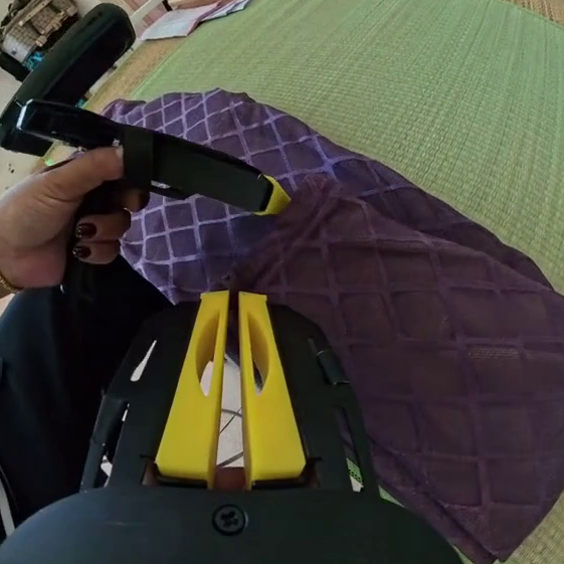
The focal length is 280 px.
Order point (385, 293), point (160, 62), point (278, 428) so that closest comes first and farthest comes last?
point (278, 428) < point (385, 293) < point (160, 62)

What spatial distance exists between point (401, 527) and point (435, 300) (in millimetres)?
179

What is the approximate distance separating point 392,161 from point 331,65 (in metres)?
0.251

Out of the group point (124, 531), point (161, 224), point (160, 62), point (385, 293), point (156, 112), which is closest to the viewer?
point (124, 531)

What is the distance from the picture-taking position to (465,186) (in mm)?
299

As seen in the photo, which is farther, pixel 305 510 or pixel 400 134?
pixel 400 134

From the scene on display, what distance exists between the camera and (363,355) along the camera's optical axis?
7.92 inches

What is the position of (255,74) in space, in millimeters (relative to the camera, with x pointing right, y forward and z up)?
(-33, 488, 419)

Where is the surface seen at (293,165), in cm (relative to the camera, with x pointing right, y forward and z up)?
(1.5, 29.5, 12.6)

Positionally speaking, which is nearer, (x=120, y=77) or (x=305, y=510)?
(x=305, y=510)

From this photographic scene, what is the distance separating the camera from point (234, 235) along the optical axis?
274 millimetres

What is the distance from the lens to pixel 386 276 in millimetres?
212

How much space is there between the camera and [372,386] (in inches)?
7.53

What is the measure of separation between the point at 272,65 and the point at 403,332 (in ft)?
1.819

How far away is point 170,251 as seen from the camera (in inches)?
11.55

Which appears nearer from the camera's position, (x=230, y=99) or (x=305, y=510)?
(x=305, y=510)

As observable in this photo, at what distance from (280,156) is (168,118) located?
9.95 inches

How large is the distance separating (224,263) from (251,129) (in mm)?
191

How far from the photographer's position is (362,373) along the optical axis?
19.7cm

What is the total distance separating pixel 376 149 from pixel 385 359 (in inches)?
11.09

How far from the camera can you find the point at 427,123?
338 mm

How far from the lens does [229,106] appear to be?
0.363 m

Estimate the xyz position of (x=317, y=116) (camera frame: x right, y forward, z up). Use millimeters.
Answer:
(63, 401, 255)
